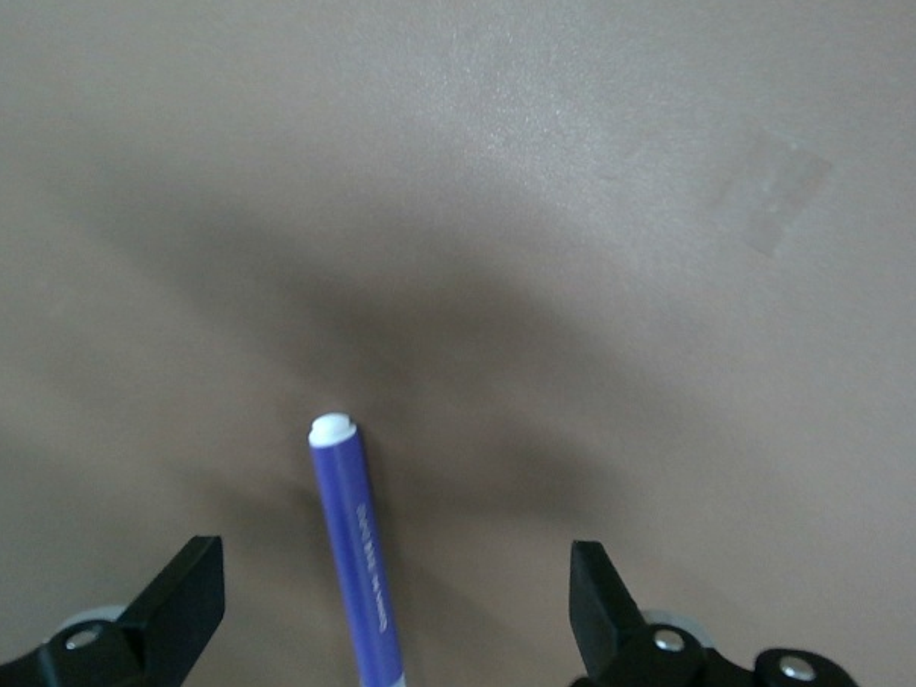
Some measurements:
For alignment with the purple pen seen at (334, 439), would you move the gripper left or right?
Left.

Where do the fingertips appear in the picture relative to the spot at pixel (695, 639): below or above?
Above.

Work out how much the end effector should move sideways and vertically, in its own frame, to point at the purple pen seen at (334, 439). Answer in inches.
0.8 inches left / 1.1 inches up.

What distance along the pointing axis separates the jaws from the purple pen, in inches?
Approx. 0.8 inches.

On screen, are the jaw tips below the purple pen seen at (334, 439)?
Yes.

